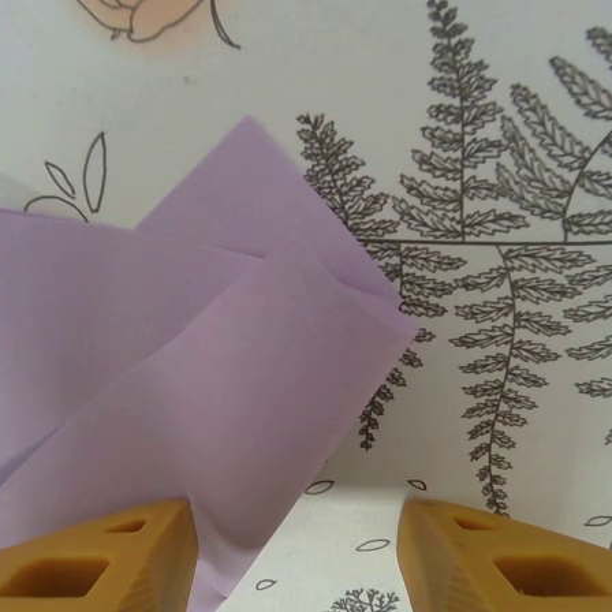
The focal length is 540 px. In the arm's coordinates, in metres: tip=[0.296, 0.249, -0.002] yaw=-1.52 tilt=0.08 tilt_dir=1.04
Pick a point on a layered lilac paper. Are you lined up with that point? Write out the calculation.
Layered lilac paper: at (86, 372)
Spot straight below the gripper: (299, 523)
Error right in the image ~ -0.030 m
Error up in the image ~ 0.033 m
Image right, in the arm's axes = (cos(yaw), sin(yaw)) = (cos(-1.52), sin(-1.52)) = (0.051, -0.999)
Image up, in the arm's axes = (-sin(yaw), cos(yaw)) = (0.999, 0.051)
Move = error right * image right + error up * image up = -0.030 * (0.051, -0.999) + 0.033 * (0.999, 0.051) = (0.031, 0.032) m
Target = tip + move = (0.296, 0.249) + (0.031, 0.032) = (0.327, 0.281) m
Length of the move = sqrt(0.031**2 + 0.032**2) = 0.045 m
Lined up (within 0.02 m)? 0.045 >= 0.02, so no
